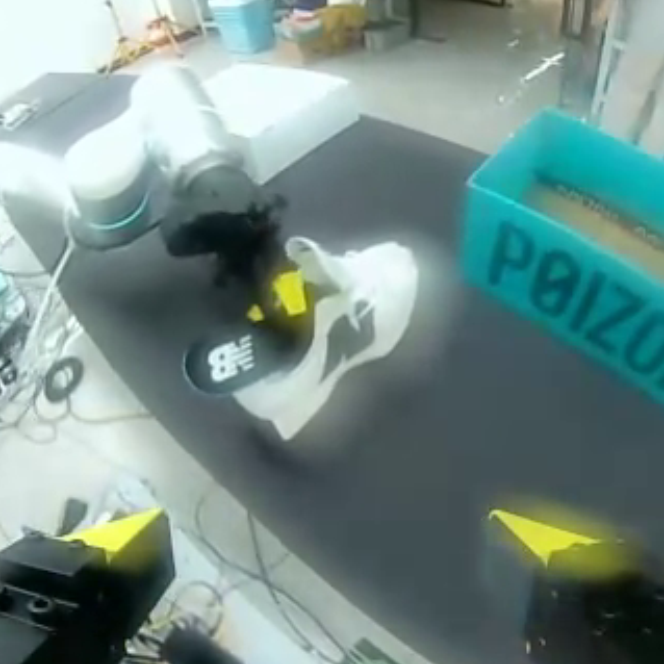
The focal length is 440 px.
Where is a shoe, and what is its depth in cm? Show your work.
Position in the image: (369, 286)
Opposite edges: (294, 436), (359, 251)
Size in pixels = sqrt((359 - 294)**2 + (436 - 251)**2) = 196 px
Actual size ~ 22.6 cm
Distance = focal length * actual size / size in pixels = 440 * 22.6 / 196 = 50.7 cm
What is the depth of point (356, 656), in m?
0.946
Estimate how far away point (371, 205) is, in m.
0.674
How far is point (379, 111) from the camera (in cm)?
232.2
